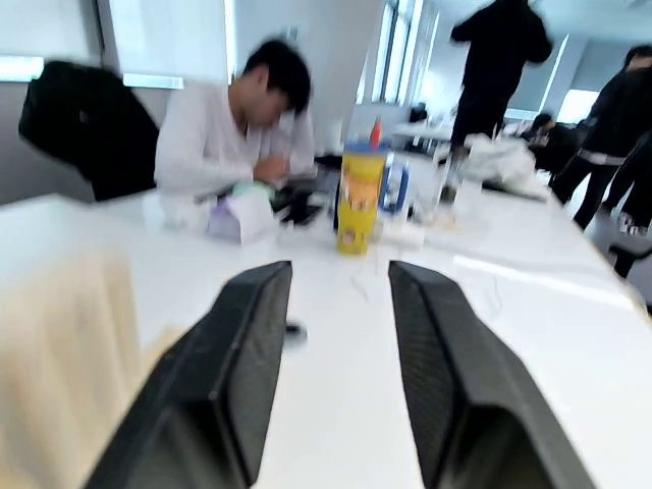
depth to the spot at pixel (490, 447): 5.3 centimetres
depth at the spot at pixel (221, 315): 6.4 centimetres
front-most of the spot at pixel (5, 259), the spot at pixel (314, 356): the spot at pixel (314, 356)
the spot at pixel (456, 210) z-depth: 99.6 centimetres
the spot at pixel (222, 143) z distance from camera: 105.2 centimetres
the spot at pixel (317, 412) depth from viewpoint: 31.0 centimetres
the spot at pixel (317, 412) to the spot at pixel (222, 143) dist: 98.7 centimetres
